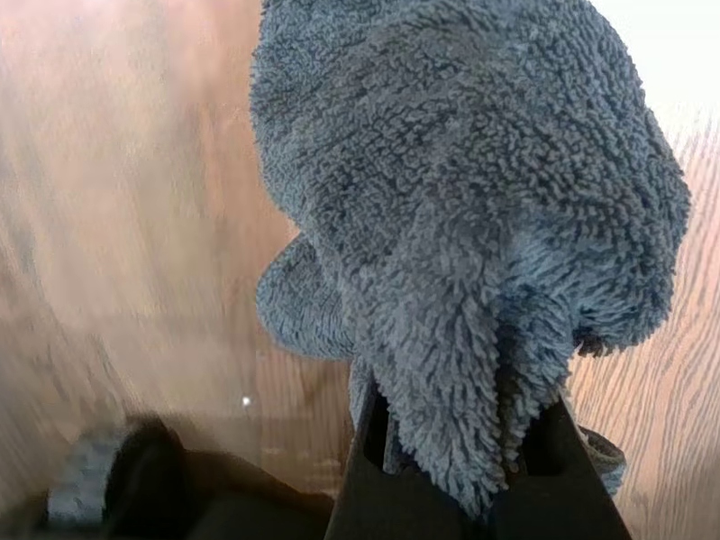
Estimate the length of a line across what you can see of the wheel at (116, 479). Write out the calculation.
True size ≈ 12.6 cm
Opposite edges: (58, 479), (187, 479)
Size in the image = 187 − 58 = 129 px
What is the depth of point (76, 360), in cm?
56.4
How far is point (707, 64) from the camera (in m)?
0.396
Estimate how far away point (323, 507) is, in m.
0.629
